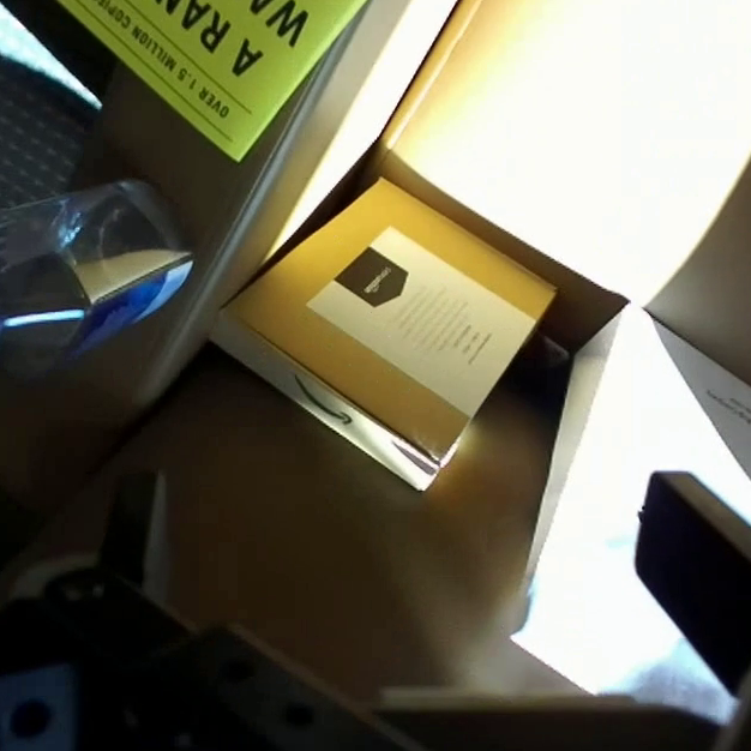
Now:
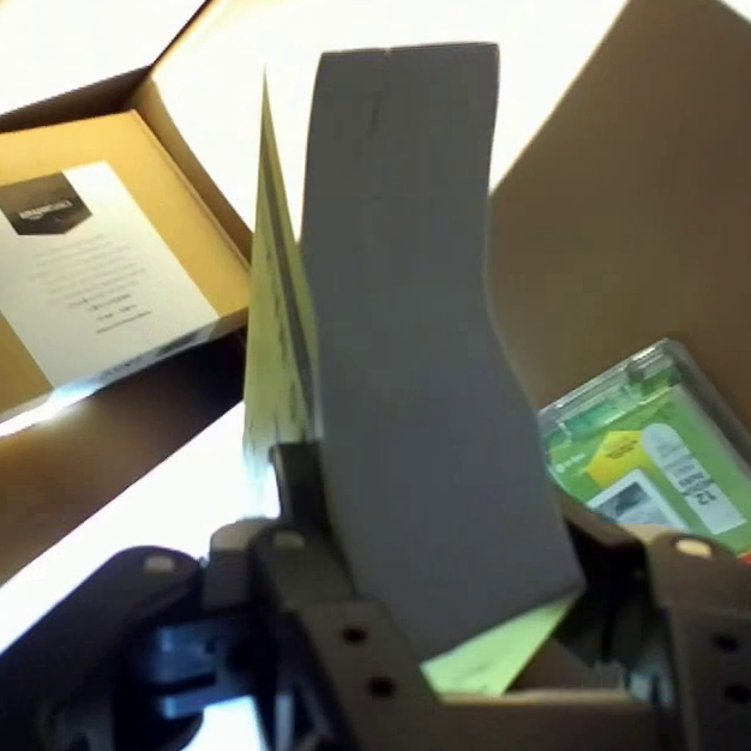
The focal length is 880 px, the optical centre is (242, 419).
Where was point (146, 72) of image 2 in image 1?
[378, 143]
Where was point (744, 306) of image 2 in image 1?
out of view
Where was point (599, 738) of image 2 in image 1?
on the gripper
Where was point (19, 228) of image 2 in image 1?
[371, 301]
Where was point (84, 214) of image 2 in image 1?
[402, 273]
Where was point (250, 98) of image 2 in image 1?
[494, 135]
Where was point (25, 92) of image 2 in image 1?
[323, 193]
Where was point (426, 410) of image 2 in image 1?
out of view
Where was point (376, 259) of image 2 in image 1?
out of view
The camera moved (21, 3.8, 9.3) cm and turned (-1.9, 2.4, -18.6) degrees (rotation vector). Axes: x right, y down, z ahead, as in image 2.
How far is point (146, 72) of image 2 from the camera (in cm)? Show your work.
Same point in image 1: (378, 143)
Lens distortion: small
Corrected for the turn = (378, 143) rotated by (1.9, -2.4, 18.6) degrees = (428, 166)
Shift in x = 428 - 146 = 282 px
Pixels from centre = 428 - 242 = 186 px
Depth = (focal length * move right - pixels from centre * move ahead) / shift = (880 * 21 - 186 * 9.3) / 282 = (18480 - 1729.8) / 282 = 16750.2 / 282 = 59.4 cm
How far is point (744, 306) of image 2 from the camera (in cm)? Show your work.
Same point in image 1: out of view, so can't triangulate
Depth: about 43.7 cm
